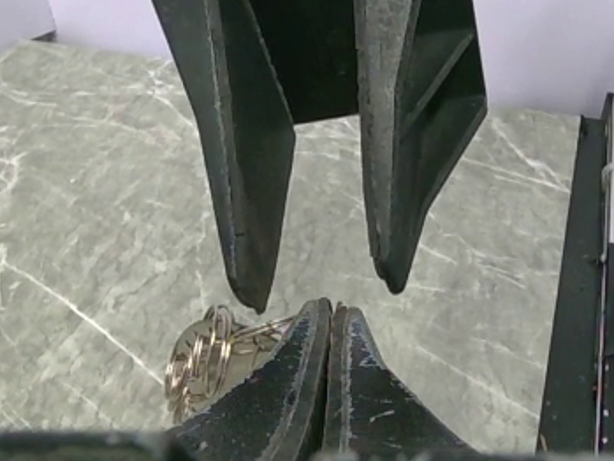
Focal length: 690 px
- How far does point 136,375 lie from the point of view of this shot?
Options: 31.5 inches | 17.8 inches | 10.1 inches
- 17.8 inches
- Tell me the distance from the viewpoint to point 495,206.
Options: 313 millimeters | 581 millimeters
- 581 millimeters
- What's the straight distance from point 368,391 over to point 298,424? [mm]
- 15 millimeters
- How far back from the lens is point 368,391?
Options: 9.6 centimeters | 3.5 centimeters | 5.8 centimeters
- 9.6 centimeters
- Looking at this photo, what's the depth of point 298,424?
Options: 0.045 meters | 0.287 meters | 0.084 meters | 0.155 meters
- 0.084 meters
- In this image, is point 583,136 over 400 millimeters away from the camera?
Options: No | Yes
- Yes
